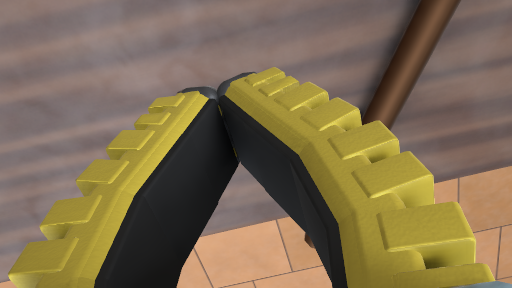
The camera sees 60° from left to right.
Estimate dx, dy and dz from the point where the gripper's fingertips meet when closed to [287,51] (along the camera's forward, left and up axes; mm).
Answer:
(179, -31, 60)

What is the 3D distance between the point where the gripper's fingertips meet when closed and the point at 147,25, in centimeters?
19.0

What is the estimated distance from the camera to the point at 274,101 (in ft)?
0.37

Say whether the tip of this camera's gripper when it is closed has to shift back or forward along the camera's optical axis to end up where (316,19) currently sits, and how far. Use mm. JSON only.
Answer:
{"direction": "forward", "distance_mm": 167}

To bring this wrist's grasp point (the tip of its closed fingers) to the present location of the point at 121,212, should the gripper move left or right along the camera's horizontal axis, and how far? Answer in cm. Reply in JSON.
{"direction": "left", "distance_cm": 2.0}

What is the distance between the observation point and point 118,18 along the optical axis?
0.30 m

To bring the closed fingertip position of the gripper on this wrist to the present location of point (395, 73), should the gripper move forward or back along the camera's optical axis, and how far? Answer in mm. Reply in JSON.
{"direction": "forward", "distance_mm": 173}

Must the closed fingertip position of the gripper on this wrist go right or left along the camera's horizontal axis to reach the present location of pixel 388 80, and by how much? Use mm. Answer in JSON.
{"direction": "right", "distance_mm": 103}

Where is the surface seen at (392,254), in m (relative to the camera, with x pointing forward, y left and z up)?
(0.067, -0.021, -0.017)

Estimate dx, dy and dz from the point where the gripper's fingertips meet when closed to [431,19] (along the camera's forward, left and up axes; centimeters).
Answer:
(14.9, -12.3, 7.5)

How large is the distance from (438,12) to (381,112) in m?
0.08

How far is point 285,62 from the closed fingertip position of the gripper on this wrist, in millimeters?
194

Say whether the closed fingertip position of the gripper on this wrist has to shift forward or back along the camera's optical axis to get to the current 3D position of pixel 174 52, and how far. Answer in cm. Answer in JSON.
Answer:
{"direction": "forward", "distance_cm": 17.4}

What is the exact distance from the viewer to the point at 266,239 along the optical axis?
1521mm

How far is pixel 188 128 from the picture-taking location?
0.12 metres

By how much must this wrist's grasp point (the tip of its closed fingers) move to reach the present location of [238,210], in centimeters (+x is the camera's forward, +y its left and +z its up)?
(26.2, 0.7, -6.6)

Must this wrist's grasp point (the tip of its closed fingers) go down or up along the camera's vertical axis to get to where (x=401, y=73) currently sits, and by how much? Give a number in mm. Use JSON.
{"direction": "up", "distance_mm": 43}

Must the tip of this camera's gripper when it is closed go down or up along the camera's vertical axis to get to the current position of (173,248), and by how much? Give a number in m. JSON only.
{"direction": "down", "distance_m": 0.032}
